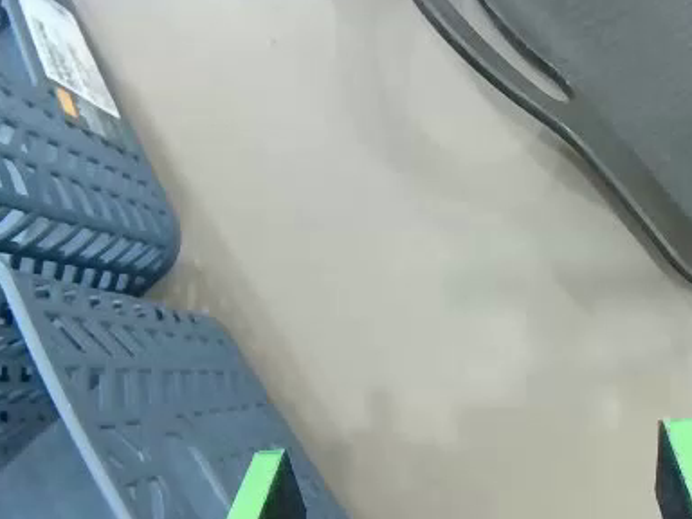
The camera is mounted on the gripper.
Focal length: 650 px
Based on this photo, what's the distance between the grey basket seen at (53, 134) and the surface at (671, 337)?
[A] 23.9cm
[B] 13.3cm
A
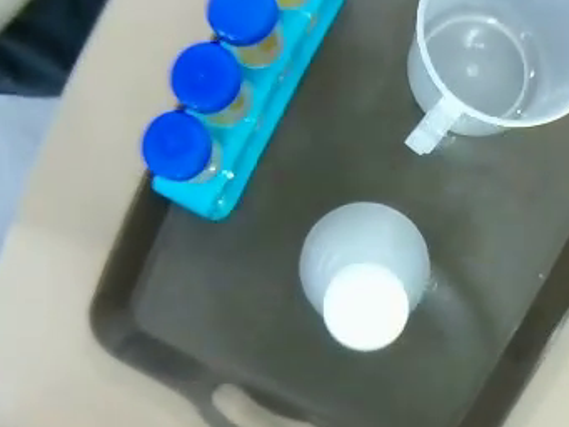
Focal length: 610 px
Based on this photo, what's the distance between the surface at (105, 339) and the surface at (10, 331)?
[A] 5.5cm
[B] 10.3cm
B
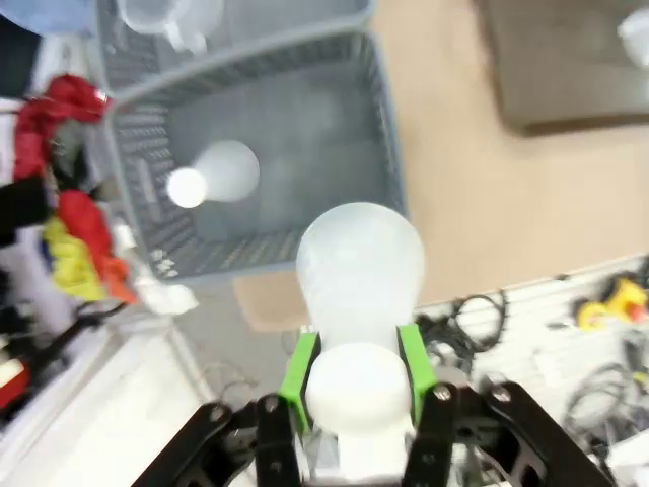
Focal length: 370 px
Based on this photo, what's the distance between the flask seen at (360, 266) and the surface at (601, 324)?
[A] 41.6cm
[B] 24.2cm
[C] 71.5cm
C
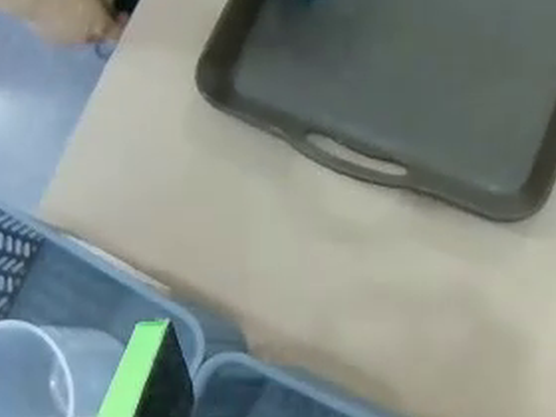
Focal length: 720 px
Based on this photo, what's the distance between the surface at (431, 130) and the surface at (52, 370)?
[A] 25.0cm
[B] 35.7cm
B
